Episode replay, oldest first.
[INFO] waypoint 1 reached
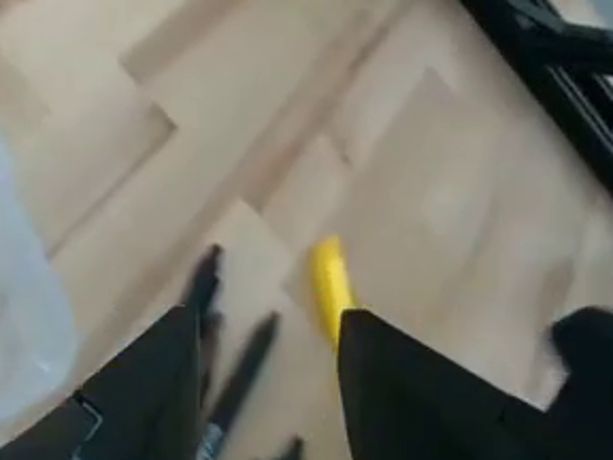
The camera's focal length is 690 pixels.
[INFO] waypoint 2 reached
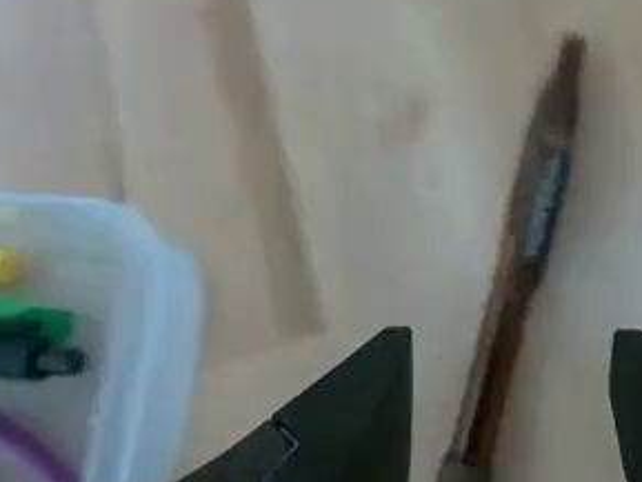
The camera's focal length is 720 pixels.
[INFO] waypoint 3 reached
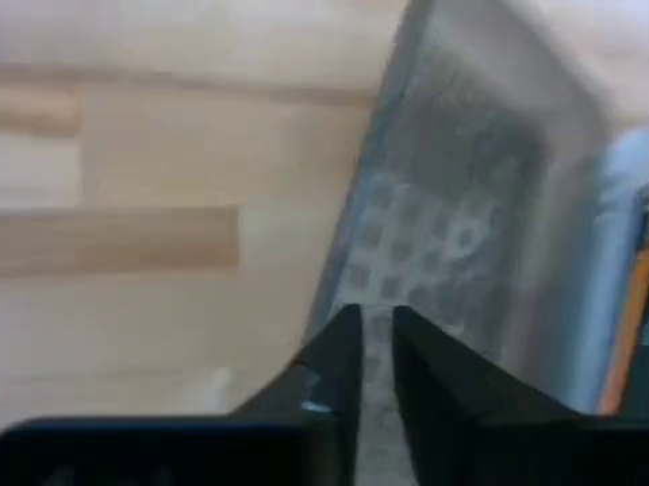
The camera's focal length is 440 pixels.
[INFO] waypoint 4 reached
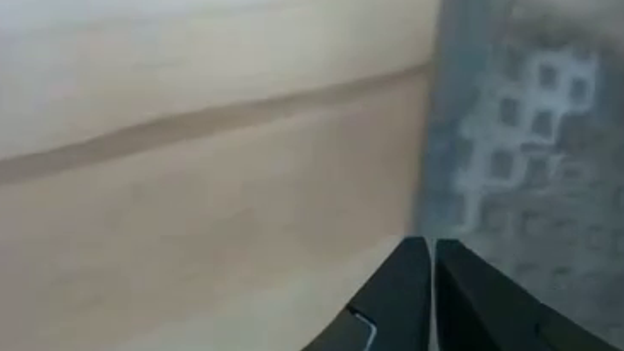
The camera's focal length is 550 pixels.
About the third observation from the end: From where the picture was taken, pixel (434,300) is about 16.6 cm away.
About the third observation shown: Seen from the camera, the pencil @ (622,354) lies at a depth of 23.5 cm.
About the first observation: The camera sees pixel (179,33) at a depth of 34.2 cm.
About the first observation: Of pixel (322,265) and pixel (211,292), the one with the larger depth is pixel (322,265).
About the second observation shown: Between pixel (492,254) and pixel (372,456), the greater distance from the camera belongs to pixel (492,254).
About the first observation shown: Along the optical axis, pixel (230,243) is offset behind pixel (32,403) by 8.2 cm.
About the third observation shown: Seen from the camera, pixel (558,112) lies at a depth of 23.4 cm.
